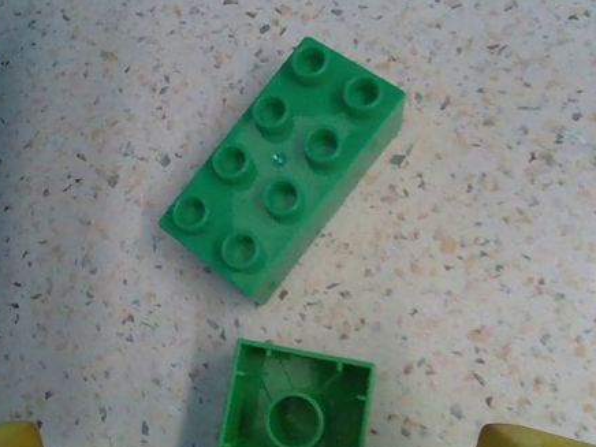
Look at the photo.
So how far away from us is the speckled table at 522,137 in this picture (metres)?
0.149 metres

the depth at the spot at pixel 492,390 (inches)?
5.2 inches

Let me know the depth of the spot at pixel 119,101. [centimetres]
16.7 centimetres

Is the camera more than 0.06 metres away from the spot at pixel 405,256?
Yep

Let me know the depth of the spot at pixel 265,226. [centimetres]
13.1 centimetres

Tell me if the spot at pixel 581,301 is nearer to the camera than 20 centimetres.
Yep

